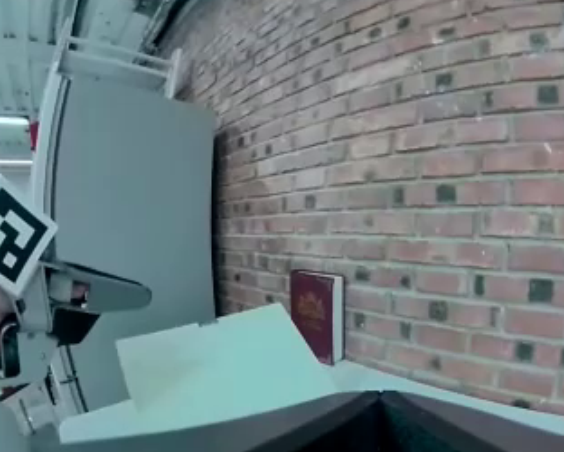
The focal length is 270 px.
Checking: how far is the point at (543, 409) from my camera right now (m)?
About 0.265 m.
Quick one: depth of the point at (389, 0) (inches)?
About 21.5 in.
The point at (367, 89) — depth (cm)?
About 58.9 cm.
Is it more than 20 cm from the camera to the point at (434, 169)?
Yes.
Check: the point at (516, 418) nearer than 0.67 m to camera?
Yes.
